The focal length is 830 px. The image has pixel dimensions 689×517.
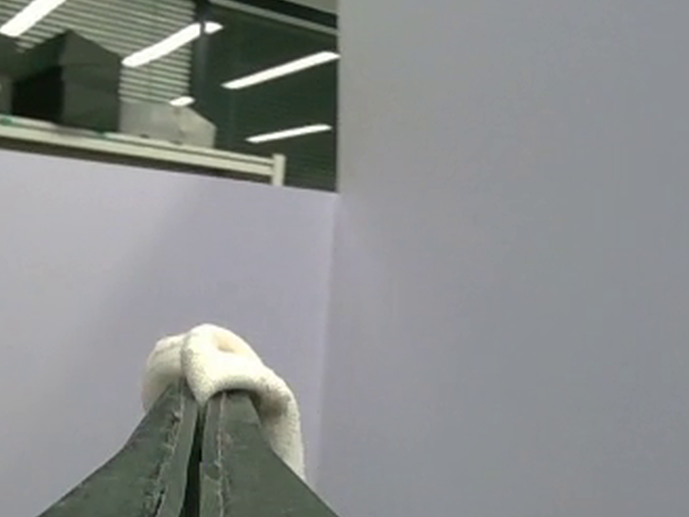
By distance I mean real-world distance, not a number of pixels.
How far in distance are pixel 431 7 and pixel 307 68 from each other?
9.425 ft

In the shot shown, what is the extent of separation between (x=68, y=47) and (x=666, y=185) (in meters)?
1.117

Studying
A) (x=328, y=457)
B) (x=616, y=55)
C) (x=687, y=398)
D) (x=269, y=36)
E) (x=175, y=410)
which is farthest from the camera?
(x=269, y=36)

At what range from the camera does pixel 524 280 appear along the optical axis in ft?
2.172

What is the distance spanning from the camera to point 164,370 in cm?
14.8

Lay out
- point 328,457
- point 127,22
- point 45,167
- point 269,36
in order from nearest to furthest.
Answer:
point 45,167 < point 328,457 < point 127,22 < point 269,36

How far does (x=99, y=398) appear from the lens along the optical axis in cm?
73.9

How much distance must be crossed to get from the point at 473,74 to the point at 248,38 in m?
2.823

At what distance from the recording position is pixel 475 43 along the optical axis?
70.6 centimetres

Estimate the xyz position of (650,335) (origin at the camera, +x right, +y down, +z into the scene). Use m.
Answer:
(0.201, 0.052, 0.579)

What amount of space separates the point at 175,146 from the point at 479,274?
0.958m

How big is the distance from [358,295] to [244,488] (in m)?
0.727

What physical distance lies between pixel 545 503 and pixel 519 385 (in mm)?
90

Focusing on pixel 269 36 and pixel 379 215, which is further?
pixel 269 36

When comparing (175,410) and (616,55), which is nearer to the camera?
(175,410)

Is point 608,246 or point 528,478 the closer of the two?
point 608,246

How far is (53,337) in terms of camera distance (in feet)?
2.336

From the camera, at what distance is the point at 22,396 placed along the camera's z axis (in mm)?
699

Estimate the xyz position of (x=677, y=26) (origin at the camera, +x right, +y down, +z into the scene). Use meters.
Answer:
(0.212, -0.149, 0.568)

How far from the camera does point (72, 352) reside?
0.723 m

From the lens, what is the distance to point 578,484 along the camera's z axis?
61.8 cm

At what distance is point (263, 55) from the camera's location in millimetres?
3426

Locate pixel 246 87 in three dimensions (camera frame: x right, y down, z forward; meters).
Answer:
(-0.403, -0.694, 3.379)
